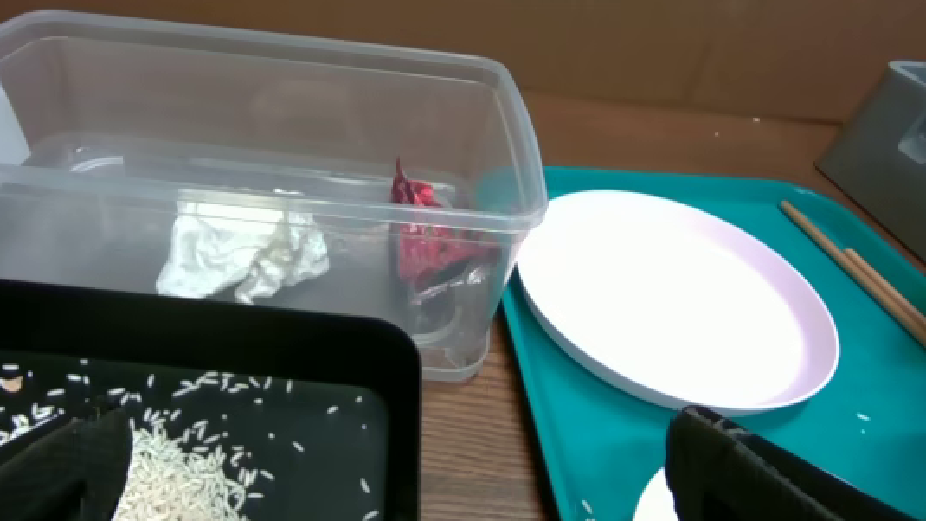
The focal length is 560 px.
The horizontal and vertical correction to target the teal serving tray @ [871, 430] is 24.9 centimeters to the right and 15.2 centimeters down.
The approach depth from the fingertips to the small plate @ [667, 298] is about 22.9 centimeters.
The sideways correction needed to align the end effector with the small plate @ [667, 298] is 16.8 centimeters to the right.
